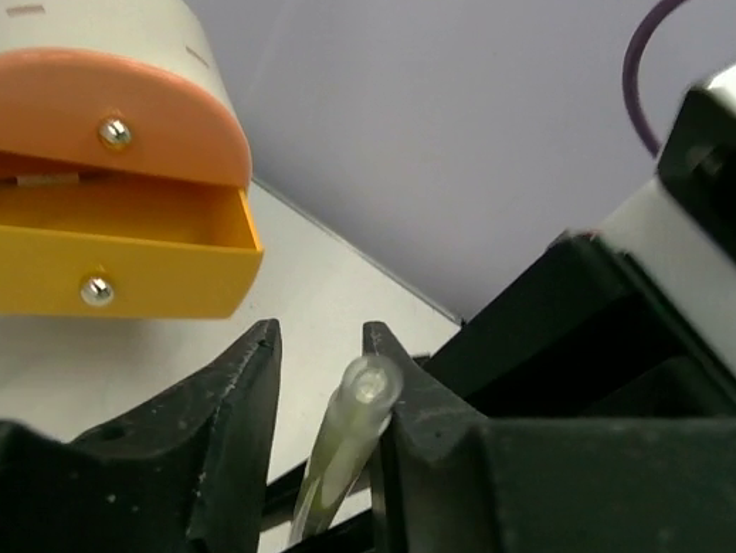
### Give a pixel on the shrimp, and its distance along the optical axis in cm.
not found

### With the open yellow drawer at (67, 280) as zero, what's the depth of the spot at (419, 111)? [cm] Number only.
34.1

